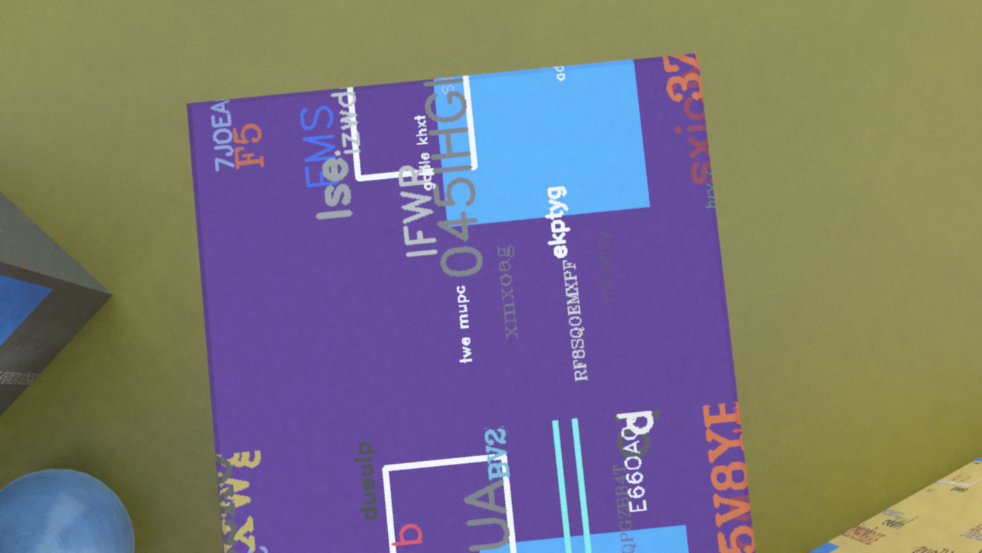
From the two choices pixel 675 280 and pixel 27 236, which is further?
pixel 27 236

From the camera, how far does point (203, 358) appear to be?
0.367 m

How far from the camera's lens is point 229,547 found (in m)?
0.184

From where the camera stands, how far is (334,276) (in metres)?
0.187

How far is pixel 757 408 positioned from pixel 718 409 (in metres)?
0.186

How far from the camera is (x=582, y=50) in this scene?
375 millimetres

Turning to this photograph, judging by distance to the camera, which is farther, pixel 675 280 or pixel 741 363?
pixel 741 363

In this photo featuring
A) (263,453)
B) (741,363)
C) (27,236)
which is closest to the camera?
(263,453)

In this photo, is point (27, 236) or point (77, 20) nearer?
point (27, 236)

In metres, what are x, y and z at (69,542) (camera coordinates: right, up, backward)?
(-0.098, -0.062, -0.327)

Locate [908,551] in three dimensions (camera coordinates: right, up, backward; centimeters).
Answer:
(9.2, -6.1, -31.1)

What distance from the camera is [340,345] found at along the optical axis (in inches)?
7.32

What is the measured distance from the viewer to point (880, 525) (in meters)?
0.349

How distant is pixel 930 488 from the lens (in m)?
0.360

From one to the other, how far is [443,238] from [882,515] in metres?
0.212

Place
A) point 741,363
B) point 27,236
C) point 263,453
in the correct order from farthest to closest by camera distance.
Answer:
point 741,363 > point 27,236 > point 263,453

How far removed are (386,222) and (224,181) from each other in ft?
0.073

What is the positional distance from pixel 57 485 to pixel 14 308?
0.160 feet

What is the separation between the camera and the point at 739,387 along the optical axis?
367 mm

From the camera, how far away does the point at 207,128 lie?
189mm

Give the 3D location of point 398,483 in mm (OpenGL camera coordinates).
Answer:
(-12, -27, -184)

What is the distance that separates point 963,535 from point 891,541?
30mm

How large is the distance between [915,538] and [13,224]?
22.3 cm
